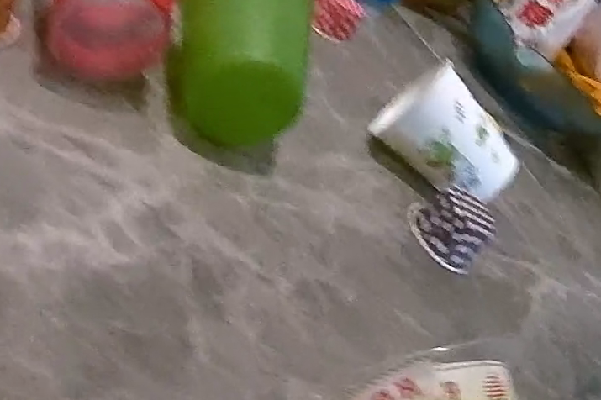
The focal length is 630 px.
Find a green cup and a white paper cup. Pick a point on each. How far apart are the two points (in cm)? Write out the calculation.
Green cup: pixel (244, 8), depth ≈ 27.0 cm
White paper cup: pixel (435, 123), depth ≈ 35.9 cm
Difference across the image ≈ 11.0 cm
Depth difference = 35.9 - 27.0 = 8.9 cm
Straight-line distance = √(difference across the image² + depth difference²) = √(11.0² + 8.9²) = 14.1 cm
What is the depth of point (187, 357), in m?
0.211
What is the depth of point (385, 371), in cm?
26.8
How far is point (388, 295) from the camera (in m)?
0.303
